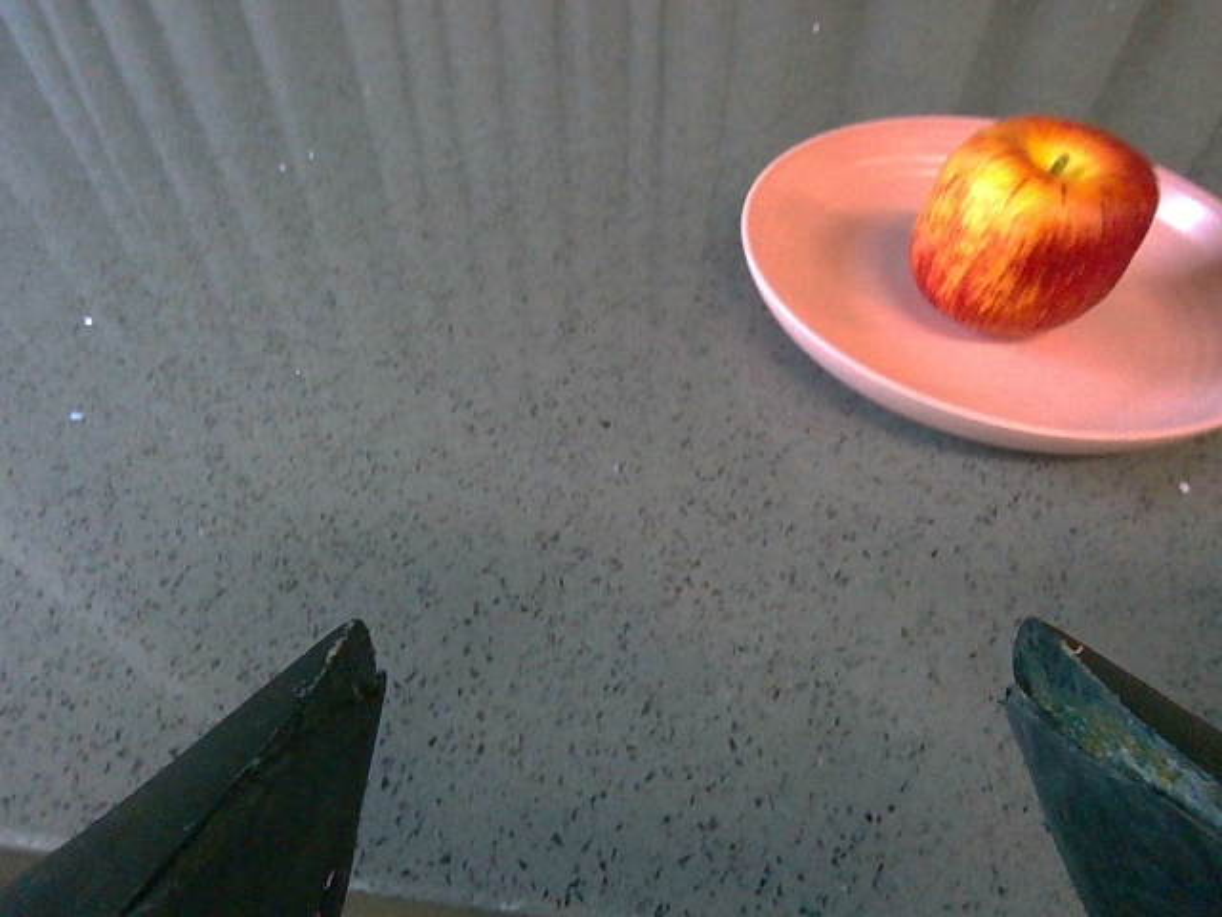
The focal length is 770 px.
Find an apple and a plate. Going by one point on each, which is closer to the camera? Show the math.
Apple: at (1037, 214), depth ≈ 23.5 cm
Plate: at (1127, 377), depth ≈ 26.9 cm
Compare the depths: 23.5 < 26.9
Closer: apple
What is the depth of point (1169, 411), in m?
0.253
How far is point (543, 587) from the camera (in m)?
0.222
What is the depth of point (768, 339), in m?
0.289
